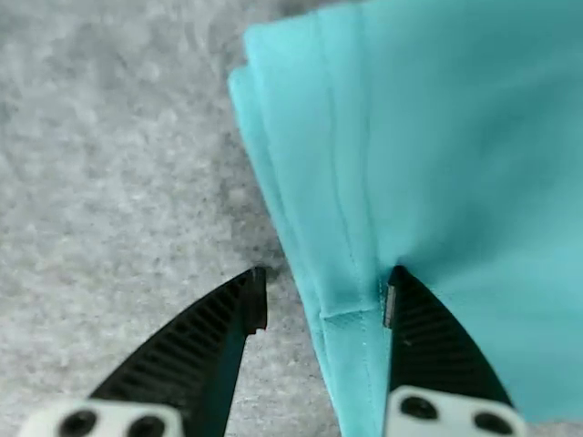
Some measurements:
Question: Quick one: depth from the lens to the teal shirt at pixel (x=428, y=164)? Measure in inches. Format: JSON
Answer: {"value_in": 4.8}

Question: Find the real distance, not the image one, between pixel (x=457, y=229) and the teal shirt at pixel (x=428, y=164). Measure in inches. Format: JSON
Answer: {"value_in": 1.0}

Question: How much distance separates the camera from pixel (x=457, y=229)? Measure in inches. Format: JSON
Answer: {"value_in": 5.2}

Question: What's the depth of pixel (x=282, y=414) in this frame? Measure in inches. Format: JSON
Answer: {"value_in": 7.1}

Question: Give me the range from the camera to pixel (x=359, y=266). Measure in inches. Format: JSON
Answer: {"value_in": 5.4}

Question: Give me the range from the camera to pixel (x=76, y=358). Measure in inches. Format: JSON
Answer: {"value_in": 6.0}

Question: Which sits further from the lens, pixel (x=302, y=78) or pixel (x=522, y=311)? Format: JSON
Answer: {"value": "pixel (x=522, y=311)"}

